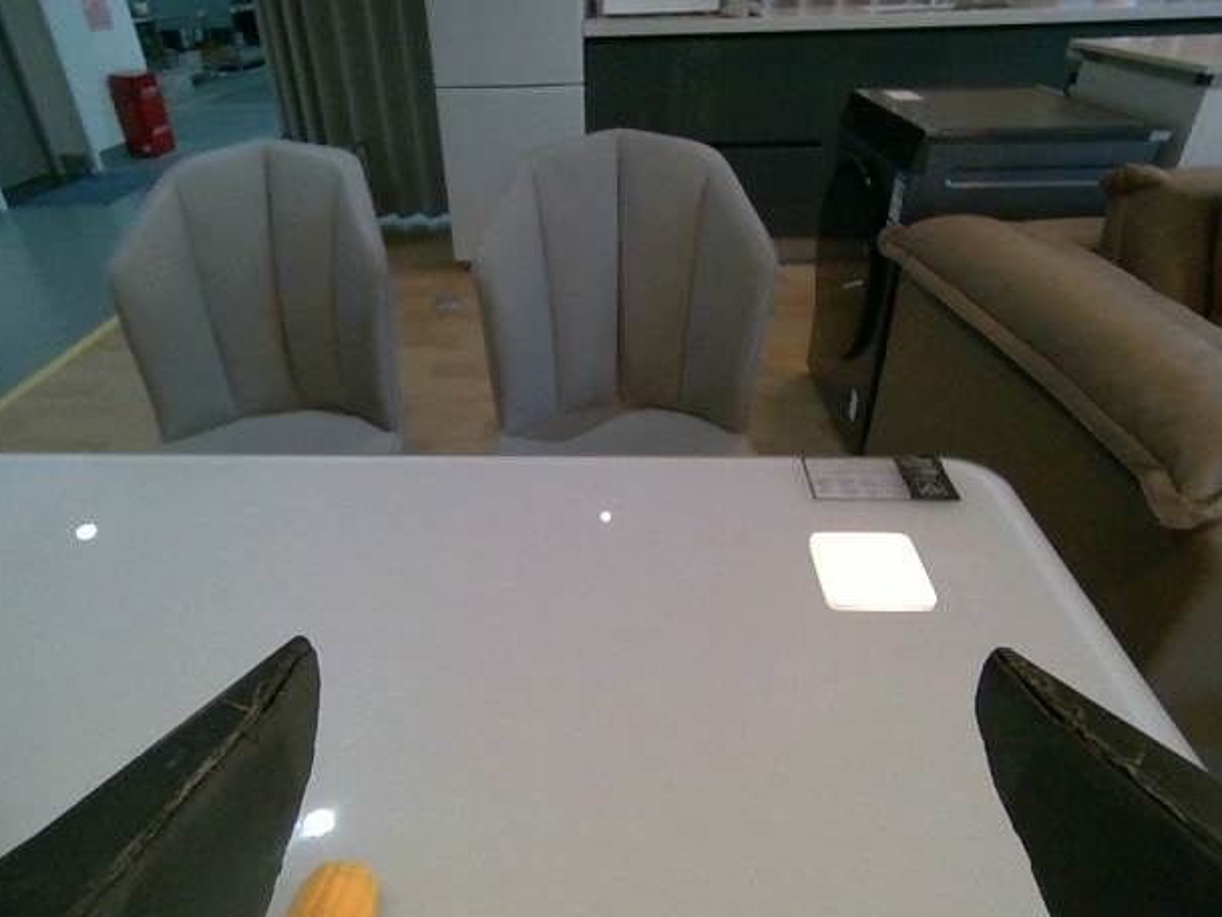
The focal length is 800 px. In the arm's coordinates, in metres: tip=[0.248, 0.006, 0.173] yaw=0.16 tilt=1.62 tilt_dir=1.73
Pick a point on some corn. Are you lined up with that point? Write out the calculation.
Corn: at (324, 915)
Where the gripper would land if it went straight down: below the image
Error right in the image: about -0.140 m
Error up in the image: about 0.166 m
Image right, in the arm's axes = (cos(yaw), sin(yaw)) = (cos(0.16), sin(0.16)) = (0.987, 0.159)
Image up, in the arm's axes = (-sin(yaw), cos(yaw)) = (-0.159, 0.987)
Move = error right * image right + error up * image up = -0.140 * (0.987, 0.159) + 0.166 * (-0.159, 0.987) = (-0.165, 0.142) m
Target = tip + move = (0.248, 0.006) + (-0.165, 0.142) = (0.083, 0.148) m
Length of the move = sqrt((-0.165)^2 + 0.142^2) = 0.218 m
Lined up (within 0.02 m)? 0.218 >= 0.02, so no
